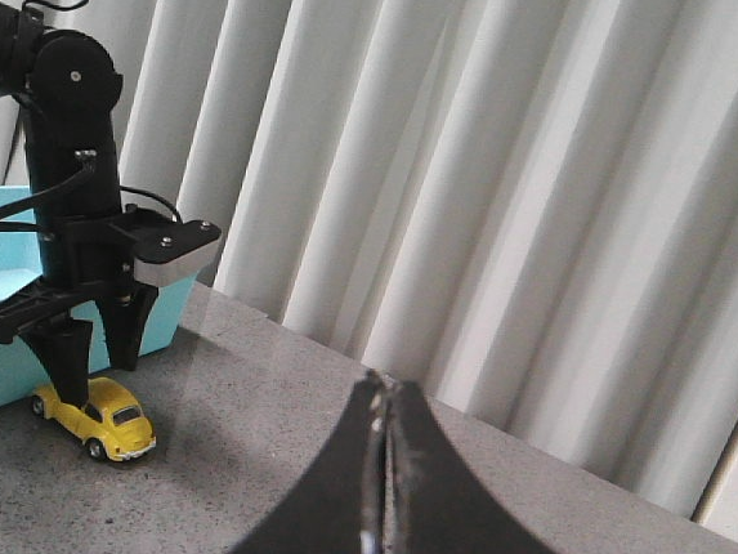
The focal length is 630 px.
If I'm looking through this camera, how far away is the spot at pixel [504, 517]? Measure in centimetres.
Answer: 7.3 cm.
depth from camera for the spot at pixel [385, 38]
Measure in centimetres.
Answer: 74.7 cm.
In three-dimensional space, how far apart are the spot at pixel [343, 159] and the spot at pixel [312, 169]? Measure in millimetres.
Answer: 76 mm.
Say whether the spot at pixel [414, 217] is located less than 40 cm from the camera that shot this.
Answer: No.
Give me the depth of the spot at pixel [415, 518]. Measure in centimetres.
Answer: 7.2 cm.
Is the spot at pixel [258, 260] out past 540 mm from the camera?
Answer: Yes.
